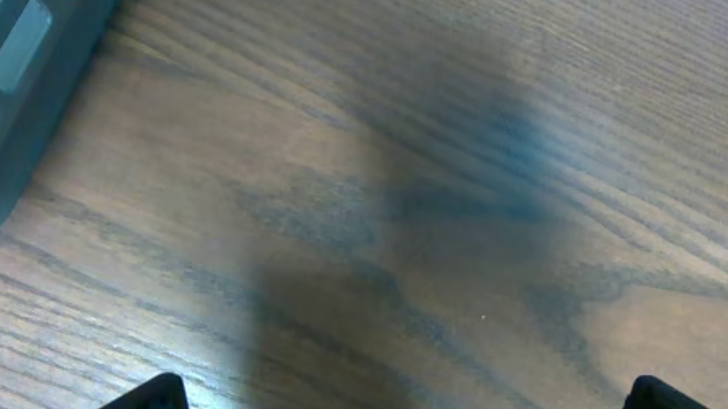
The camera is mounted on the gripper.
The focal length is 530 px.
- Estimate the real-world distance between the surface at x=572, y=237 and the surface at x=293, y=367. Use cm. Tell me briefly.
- Straight line: 11.7 cm.
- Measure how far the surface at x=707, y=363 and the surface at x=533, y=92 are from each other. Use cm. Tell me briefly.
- Straight line: 12.9 cm.
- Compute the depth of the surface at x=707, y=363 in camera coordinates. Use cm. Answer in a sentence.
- The surface at x=707, y=363 sits about 19.6 cm away.
